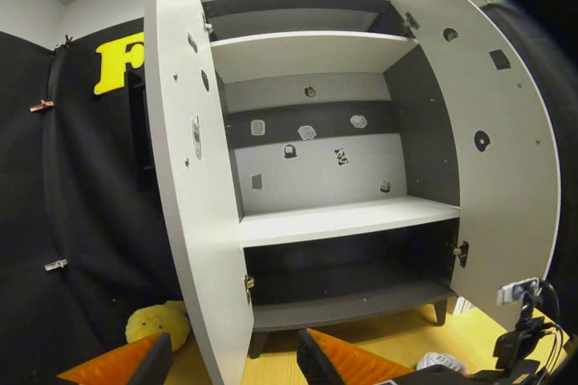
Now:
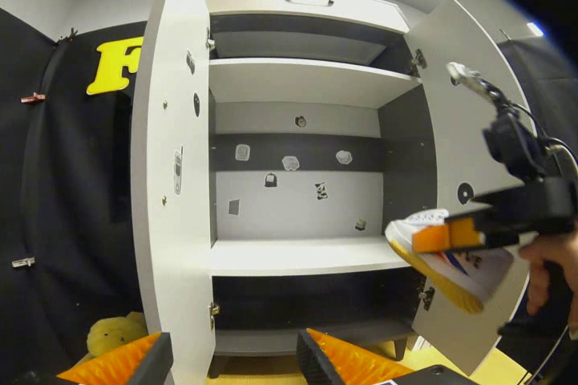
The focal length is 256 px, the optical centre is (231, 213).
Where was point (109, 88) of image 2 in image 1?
[116, 85]
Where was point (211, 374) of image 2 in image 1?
[251, 353]
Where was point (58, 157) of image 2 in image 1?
[76, 158]
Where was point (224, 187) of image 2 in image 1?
[244, 163]
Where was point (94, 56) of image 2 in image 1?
[94, 58]
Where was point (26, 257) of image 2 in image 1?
[58, 260]
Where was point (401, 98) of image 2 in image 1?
[402, 60]
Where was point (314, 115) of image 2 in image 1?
[322, 85]
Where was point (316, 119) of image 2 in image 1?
[324, 88]
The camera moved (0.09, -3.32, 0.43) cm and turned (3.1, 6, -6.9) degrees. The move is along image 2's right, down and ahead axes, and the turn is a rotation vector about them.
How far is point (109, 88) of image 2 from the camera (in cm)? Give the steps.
Same point in image 1: (116, 85)
Lens distortion: too large to triangulate
Estimated depth ≈ 80.4 cm
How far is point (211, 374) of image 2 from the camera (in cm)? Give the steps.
Same point in image 1: (251, 353)
Lens distortion: too large to triangulate
Estimated depth ≈ 46.9 cm
